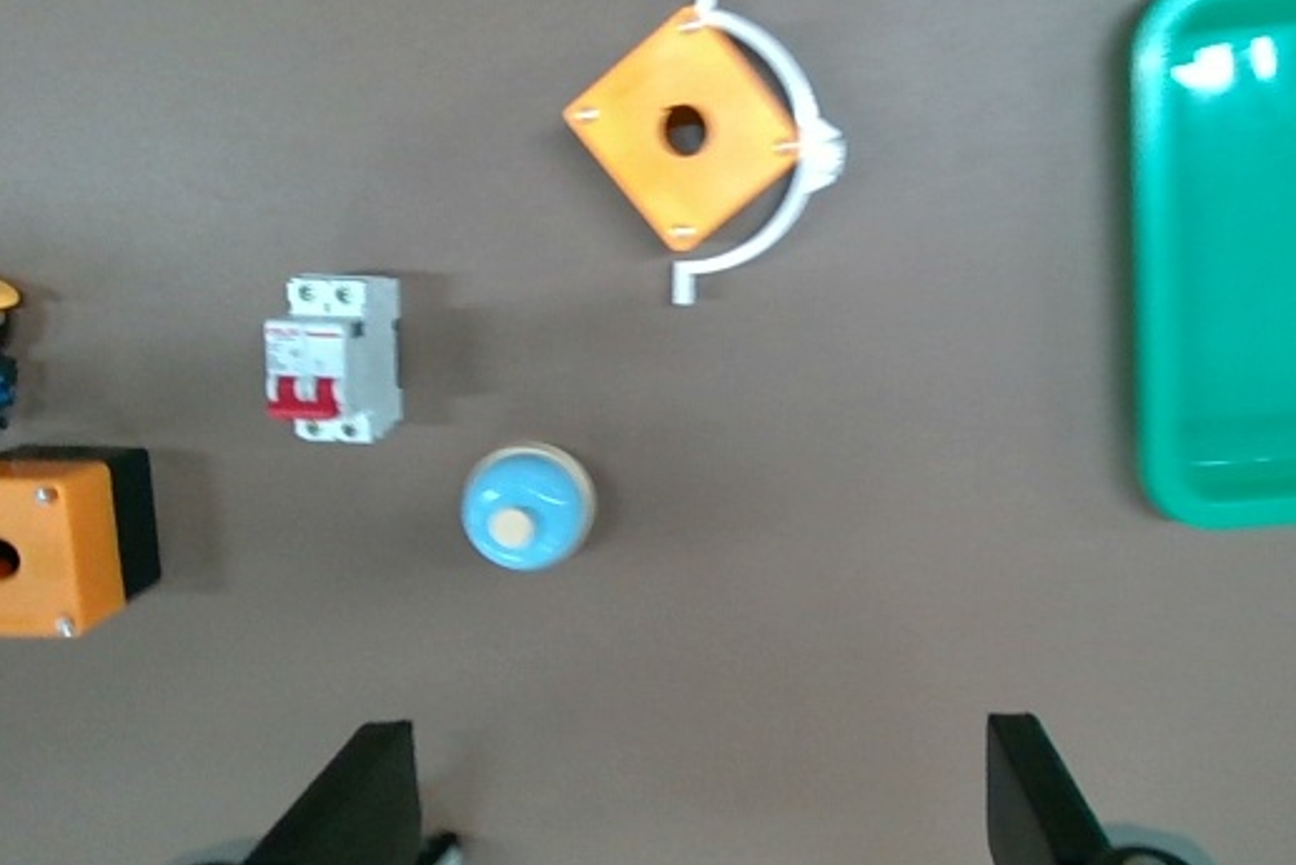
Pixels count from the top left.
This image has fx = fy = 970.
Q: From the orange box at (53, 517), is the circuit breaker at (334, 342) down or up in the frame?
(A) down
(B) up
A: (B) up
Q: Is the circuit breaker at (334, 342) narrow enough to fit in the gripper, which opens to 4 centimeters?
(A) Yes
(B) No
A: (B) No
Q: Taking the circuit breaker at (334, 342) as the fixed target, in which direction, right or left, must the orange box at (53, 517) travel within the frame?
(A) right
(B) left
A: (A) right
